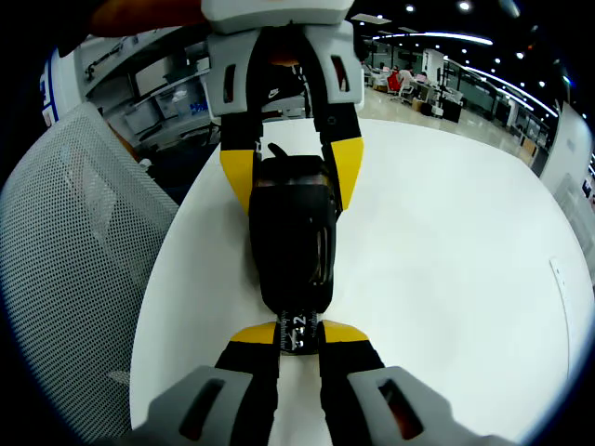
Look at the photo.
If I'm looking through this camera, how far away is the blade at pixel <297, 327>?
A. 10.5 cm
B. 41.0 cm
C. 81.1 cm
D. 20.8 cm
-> A
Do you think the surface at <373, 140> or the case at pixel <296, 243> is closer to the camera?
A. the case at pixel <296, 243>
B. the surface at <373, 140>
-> A
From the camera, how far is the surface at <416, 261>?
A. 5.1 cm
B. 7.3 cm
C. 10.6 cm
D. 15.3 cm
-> D
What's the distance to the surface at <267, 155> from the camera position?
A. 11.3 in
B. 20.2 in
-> A
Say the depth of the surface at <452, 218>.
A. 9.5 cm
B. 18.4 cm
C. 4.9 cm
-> B
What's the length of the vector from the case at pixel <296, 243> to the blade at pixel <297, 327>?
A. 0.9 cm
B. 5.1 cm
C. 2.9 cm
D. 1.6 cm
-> B
